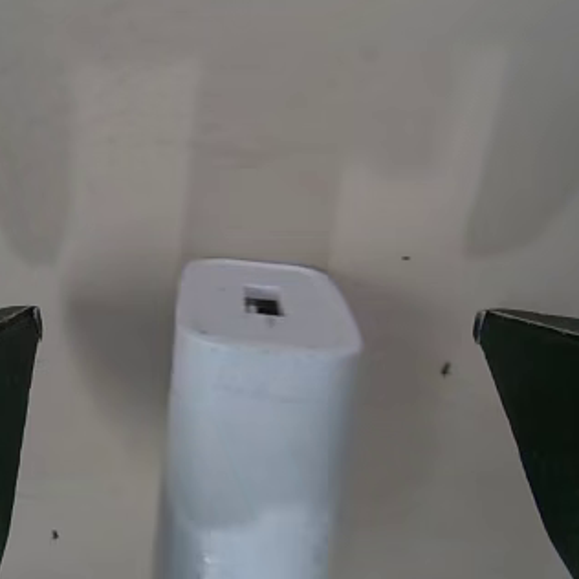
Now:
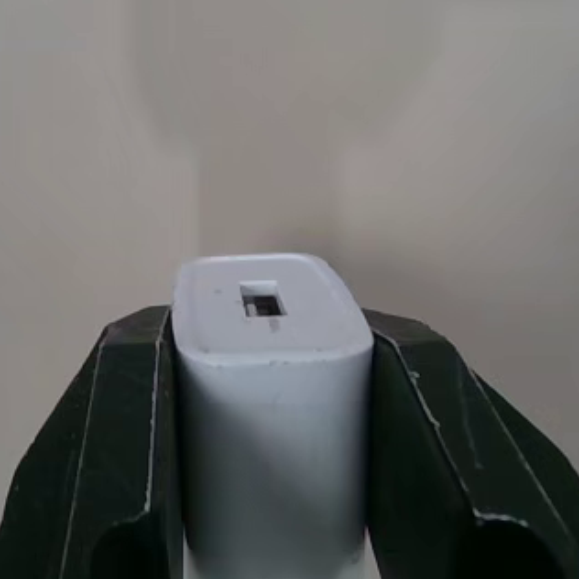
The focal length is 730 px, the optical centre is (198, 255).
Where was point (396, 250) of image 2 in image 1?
[492, 94]
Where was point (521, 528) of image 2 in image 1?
on the gripper
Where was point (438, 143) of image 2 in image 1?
out of view
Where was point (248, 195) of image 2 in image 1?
[301, 18]
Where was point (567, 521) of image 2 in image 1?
on the gripper
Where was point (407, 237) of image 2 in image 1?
[508, 77]
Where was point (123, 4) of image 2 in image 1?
out of view
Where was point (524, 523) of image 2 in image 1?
on the gripper
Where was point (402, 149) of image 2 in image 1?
out of view
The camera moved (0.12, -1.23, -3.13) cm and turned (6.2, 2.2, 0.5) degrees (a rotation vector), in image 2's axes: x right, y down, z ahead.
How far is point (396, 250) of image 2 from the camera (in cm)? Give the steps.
Match in image 1: (492, 94)
Lens distortion: small
Without the rotation = (492, 94) rotated by (-6.2, -2.2, -0.5) degrees = (454, 175)
Shift in y = 175 - 250 = -75 px
Pixels from centre = 175 - 255 = -80 px
Depth = (focal length * move down - pixels from centre * move ahead) / shift = (730 * (-1.23) - (-80) * (-3.13)) / (-75) = (-897.9 - 250.4) / (-75) = -1148.3 / (-75) = 15.3 cm
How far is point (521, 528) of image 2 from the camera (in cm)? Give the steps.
Match in image 1: it moves with the camera, so can't triangulate
Depth ~ 6.1 cm
